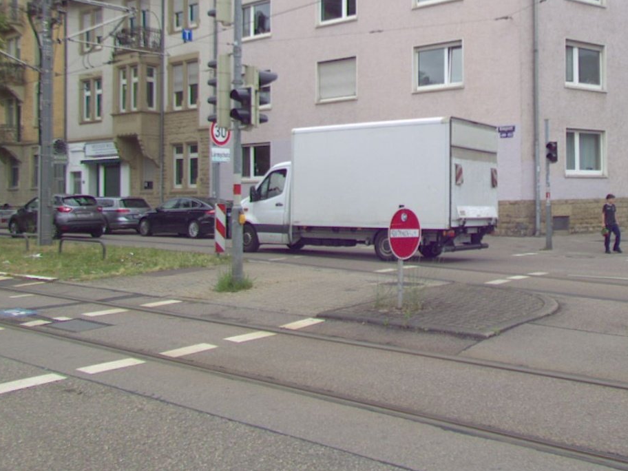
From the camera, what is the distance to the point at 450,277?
40.0 ft

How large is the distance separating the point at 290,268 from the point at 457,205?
3.80 m

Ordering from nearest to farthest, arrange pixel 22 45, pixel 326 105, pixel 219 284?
1. pixel 219 284
2. pixel 326 105
3. pixel 22 45

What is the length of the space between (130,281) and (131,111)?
72.6 ft

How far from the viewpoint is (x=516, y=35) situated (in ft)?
66.9

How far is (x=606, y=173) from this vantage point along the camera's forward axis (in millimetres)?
22363

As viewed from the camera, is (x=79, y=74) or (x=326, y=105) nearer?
(x=326, y=105)

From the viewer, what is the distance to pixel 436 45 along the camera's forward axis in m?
22.4

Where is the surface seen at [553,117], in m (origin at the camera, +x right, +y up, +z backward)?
(7.74, 3.68, -21.15)

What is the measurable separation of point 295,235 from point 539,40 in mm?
10481

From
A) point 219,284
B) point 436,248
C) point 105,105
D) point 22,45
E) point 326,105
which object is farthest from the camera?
point 22,45

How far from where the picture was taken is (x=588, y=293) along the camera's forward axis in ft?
31.9

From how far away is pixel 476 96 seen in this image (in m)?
21.4

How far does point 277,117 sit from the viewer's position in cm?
2775

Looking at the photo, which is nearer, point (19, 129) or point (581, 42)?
point (581, 42)

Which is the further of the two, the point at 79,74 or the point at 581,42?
the point at 79,74

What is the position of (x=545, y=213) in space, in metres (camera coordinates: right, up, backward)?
(7.35, 0.64, -21.12)

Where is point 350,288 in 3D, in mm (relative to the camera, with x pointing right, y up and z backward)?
(570, -780, -10562)

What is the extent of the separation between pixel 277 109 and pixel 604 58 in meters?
12.8

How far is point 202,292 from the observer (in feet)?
35.8

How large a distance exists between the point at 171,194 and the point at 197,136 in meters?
3.25

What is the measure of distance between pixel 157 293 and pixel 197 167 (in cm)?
2069

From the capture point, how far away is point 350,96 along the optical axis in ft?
82.8
